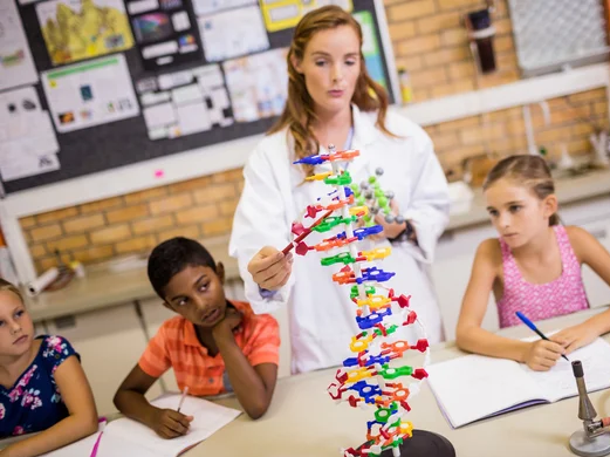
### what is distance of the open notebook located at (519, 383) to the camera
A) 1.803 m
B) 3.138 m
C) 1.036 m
A

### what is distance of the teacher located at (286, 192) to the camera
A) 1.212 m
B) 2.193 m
B

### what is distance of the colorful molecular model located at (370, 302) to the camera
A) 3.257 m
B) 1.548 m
B

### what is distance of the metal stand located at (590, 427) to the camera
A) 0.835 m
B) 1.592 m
B

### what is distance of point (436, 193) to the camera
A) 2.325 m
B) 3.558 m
A

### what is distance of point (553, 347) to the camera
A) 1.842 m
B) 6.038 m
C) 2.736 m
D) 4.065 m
A

